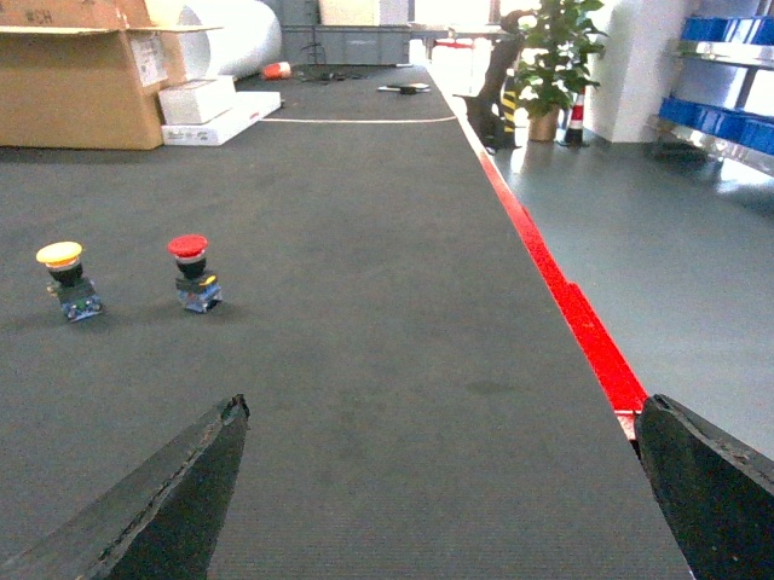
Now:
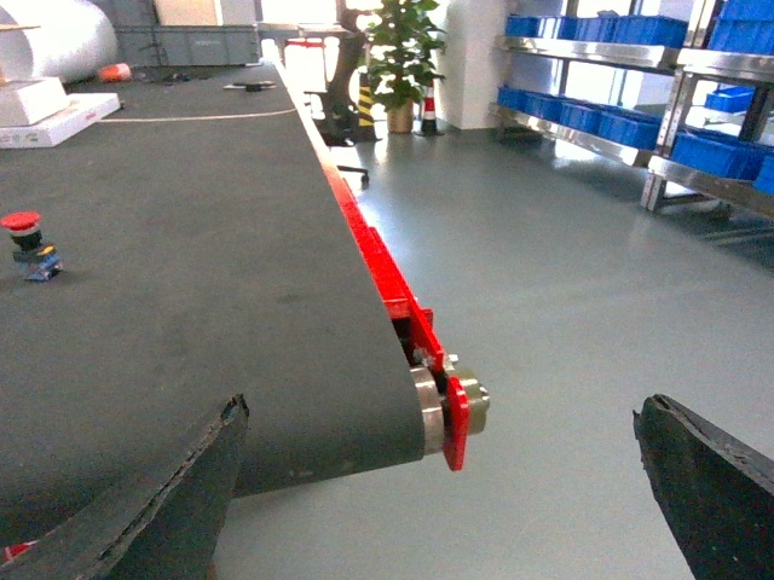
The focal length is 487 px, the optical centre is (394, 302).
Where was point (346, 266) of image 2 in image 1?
[550, 341]
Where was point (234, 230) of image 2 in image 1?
[403, 267]
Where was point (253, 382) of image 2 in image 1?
[451, 528]
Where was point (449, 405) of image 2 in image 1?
out of view
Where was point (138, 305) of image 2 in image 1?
[301, 365]
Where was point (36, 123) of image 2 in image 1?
[207, 122]
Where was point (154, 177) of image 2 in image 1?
[313, 188]
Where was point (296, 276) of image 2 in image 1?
[488, 348]
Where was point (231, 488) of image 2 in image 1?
on the gripper
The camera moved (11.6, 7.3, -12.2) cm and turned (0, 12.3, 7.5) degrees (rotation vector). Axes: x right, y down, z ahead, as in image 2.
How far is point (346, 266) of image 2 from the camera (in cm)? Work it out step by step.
Same point in image 1: (550, 341)
Lens distortion: small
With the camera's turn undone = (550, 341) rotated by (0, -12.3, -7.5) degrees = (444, 326)
Parallax in x = 444 − 346 = 98 px
Pixels from centre = 444 − 394 = 50 px
Depth = (focal length × move right − pixels from centre × move ahead) ÷ parallax = (487 × 11.6 − 50 × (-12.2)) ÷ 98 = (5649.2 − (-610)) ÷ 98 = 6259.2 ÷ 98 = 63.9 cm
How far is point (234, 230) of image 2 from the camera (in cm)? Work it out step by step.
Same point in image 1: (403, 267)
Lens distortion: small
With the camera's turn undone = (403, 267) rotated by (0, -12.3, -7.5) degrees = (293, 272)
Parallax in x = 293 − 234 = 59 px
Pixels from centre = 293 − 394 = -101 px
Depth = (focal length × move right − pixels from centre × move ahead) ÷ parallax = (487 × 11.6 − (-101) × (-12.2)) ÷ 59 = (5649.2 − 1232.2) ÷ 59 = 4417 ÷ 59 = 74.9 cm
